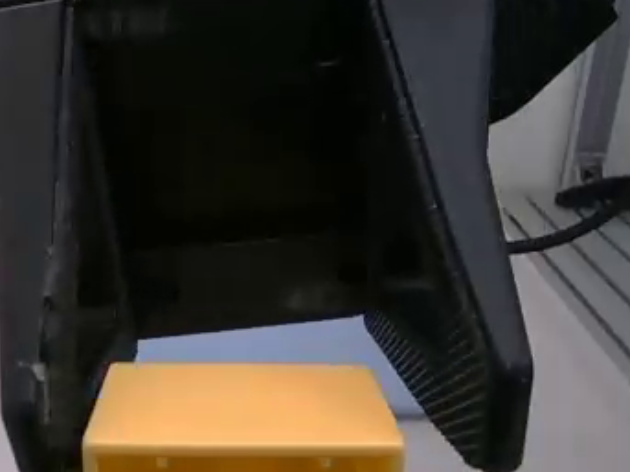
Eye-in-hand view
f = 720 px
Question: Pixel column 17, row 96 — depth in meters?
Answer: about 0.095 m

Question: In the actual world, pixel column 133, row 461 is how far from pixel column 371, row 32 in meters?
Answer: about 0.079 m

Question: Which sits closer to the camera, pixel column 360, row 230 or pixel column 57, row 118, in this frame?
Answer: pixel column 57, row 118

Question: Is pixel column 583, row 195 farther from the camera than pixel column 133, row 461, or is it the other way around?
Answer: pixel column 583, row 195

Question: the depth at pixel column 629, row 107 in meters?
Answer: about 0.915 m

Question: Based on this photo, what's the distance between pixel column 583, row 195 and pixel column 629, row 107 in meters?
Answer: about 0.132 m

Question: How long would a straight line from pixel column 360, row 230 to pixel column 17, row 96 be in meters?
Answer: about 0.074 m

